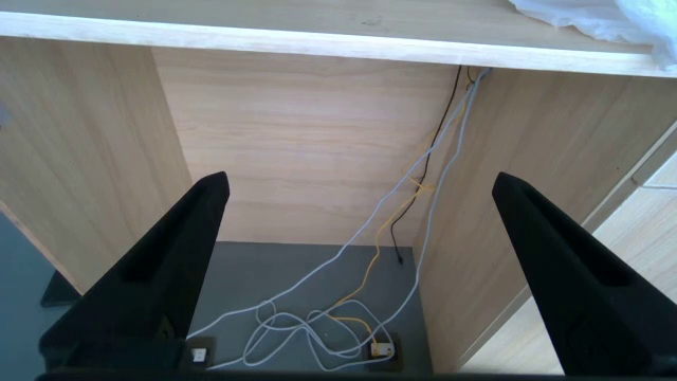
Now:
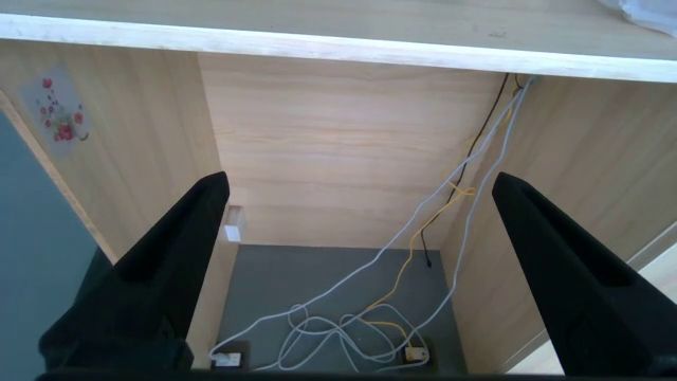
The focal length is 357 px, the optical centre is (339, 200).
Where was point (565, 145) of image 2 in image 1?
[509, 138]
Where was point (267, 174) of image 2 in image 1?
[232, 170]
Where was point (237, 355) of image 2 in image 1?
[202, 350]
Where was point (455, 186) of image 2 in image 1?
[418, 182]
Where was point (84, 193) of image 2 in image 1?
[0, 181]
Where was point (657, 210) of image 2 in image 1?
[580, 199]
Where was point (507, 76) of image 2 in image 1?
[460, 71]
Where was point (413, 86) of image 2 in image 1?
[368, 81]
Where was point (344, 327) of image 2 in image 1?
[310, 323]
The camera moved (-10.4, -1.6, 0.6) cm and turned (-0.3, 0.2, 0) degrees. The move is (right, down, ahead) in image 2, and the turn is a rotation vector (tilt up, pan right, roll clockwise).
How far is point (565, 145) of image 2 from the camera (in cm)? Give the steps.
Match in image 1: (509, 138)
Lens distortion: small
Without the rotation = (509, 138) rotated by (0.3, -0.2, 0) degrees = (508, 136)
Parallax in x = 508 − 565 = -57 px
Pixels from centre = 508 − 339 = 169 px
Depth = (focal length × move right − pixels from centre × move ahead) / parallax = (357 × (-10.4) − 169 × 0.6) / (-57) = (-3712.8 − 101.4) / (-57) = -3814.2 / (-57) = 66.9 cm
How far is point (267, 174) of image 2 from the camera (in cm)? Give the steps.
Match in image 1: (232, 170)
Lens distortion: small
Without the rotation = (232, 170) rotated by (0.3, -0.2, 0) degrees = (231, 168)
Parallax in x = 231 − 267 = -36 px
Pixels from centre = 231 − 339 = -108 px
Depth = (focal length × move right − pixels from centre × move ahead) / parallax = (357 × (-10.4) − (-108) × 0.6) / (-36) = (-3712.8 − (-64.8)) / (-36) = -3648 / (-36) = 101.3 cm
